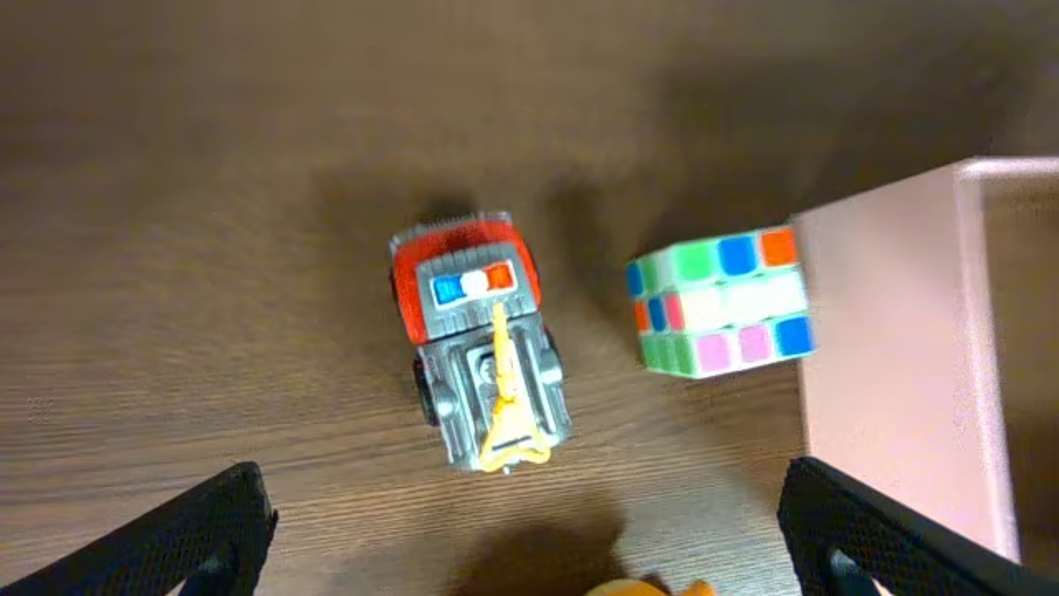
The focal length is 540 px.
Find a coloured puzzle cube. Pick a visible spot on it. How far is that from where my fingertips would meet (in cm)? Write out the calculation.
Where the fingertips would meet: at (526, 490), depth ≈ 9.5 cm
Coloured puzzle cube: at (715, 287), depth ≈ 22.7 cm
Ahead = object depth - fingertip depth = 22.7 - 9.5 = 13.2 cm
Right of the fingertips ≈ 7.8 cm
Down from the fingertips ≈ -3.9 cm
Straight-line distance = √(ahead² + right² + down²) = √(13.2² + 7.8² + (-3.9)²) = 15.8 cm
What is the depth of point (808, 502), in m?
0.09
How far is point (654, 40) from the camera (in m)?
0.29
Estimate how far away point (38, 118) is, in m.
0.24
